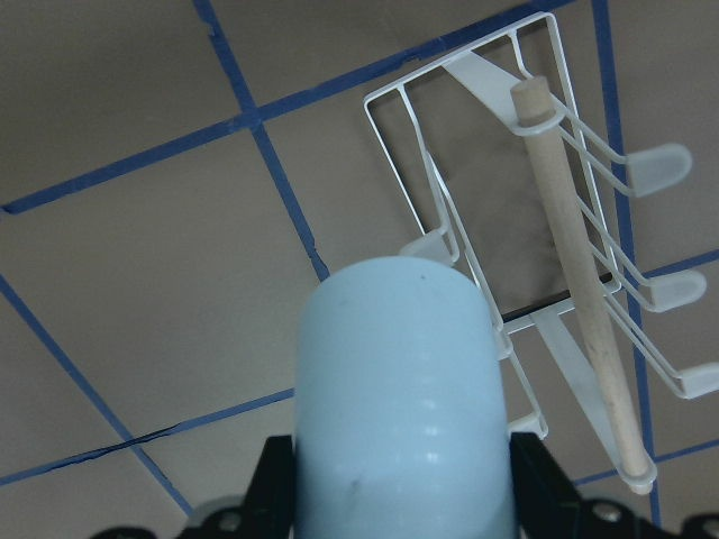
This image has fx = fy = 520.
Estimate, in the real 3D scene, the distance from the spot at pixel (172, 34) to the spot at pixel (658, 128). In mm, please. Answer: 341 mm
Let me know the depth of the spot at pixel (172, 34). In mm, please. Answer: 331 mm
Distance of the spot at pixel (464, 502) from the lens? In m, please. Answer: 0.125 m
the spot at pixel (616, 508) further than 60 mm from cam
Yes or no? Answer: yes
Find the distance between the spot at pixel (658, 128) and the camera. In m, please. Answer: 0.376 m
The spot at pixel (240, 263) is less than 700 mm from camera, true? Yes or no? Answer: yes
